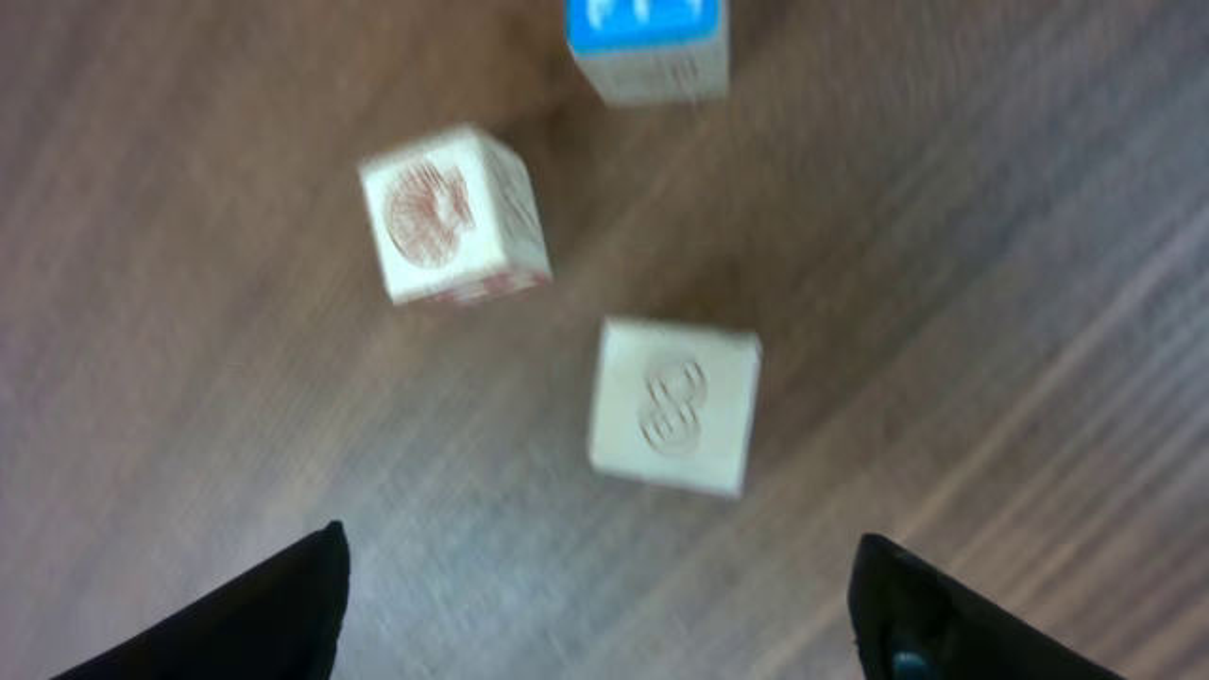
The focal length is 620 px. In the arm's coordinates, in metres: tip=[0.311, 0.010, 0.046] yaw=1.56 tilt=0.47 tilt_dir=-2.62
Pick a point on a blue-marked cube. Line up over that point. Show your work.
Blue-marked cube: pixel (648, 44)
Going straight down, the gripper lands at: (657, 476)
Offset right in the picture: about 0.002 m
Offset up in the picture: about 0.091 m
Picture right, in the arm's axes = (cos(yaw), sin(yaw)) = (cos(1.56), sin(1.56)) = (0.011, 1.000)
Picture up, in the arm's axes = (-sin(yaw), cos(yaw)) = (-1.000, 0.011)
Move = offset right * picture right + offset up * picture up = 0.002 * (0.011, 1.000) + 0.091 * (-1.000, 0.011) = (-0.091, 0.003) m
New position = tip + move = (0.311, 0.010) + (-0.091, 0.003) = (0.220, 0.013) m
Distance to move = sqrt((-0.091)^2 + 0.003^2) = 0.091 m
Lined up before moving (within 0.02 m)? 0.091 >= 0.02, so no
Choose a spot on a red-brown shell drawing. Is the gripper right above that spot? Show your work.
Red-brown shell drawing: pixel (429, 218)
Going straight down, the gripper lands at: (657, 476)
Offset right in the picture: about -0.045 m
Offset up in the picture: about 0.060 m
Picture right, in the arm's axes = (cos(yaw), sin(yaw)) = (cos(1.56), sin(1.56)) = (0.011, 1.000)
Picture up, in the arm's axes = (-sin(yaw), cos(yaw)) = (-1.000, 0.011)
Move = offset right * picture right + offset up * picture up = -0.045 * (0.011, 1.000) + 0.060 * (-1.000, 0.011) = (-0.060, -0.044) m
New position = tip + move = (0.311, 0.010) + (-0.060, -0.044) = (0.251, -0.034) m
Distance to move = sqrt((-0.060)^2 + (-0.044)^2) = 0.074 m
Lined up (within 0.02 m)? 0.074 >= 0.02, so no
